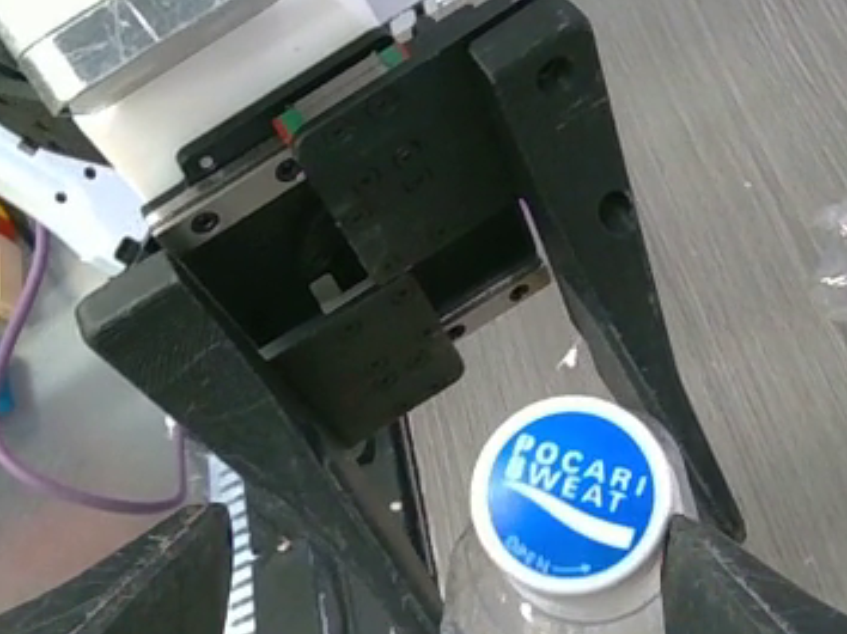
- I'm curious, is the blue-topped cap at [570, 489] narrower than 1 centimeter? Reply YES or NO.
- NO
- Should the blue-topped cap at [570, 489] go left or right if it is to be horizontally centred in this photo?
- left
